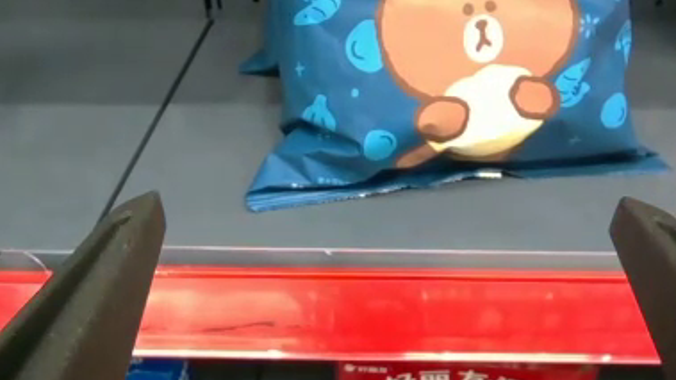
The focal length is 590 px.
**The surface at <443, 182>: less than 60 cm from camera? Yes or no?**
yes

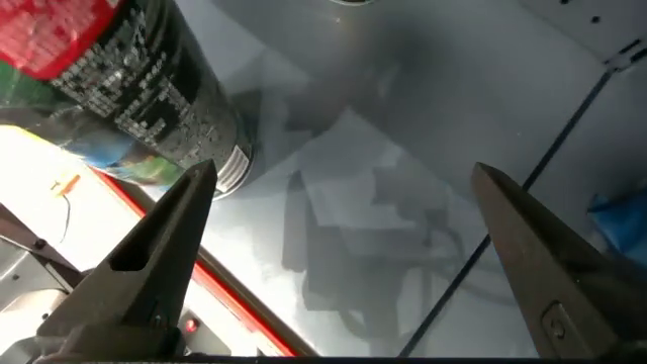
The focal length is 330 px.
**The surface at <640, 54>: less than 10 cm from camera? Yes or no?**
no

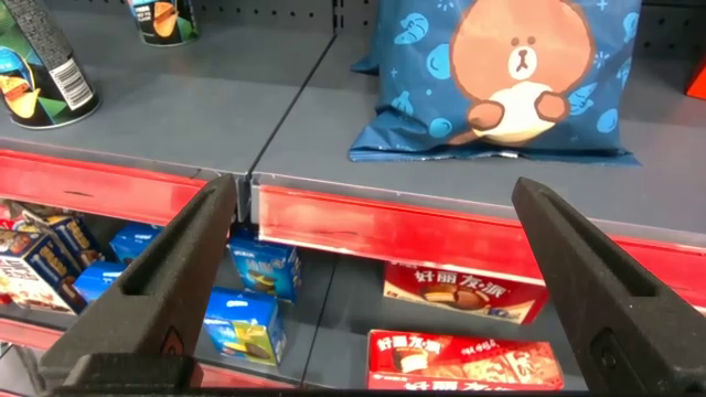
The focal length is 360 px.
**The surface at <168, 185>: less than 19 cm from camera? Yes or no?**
no

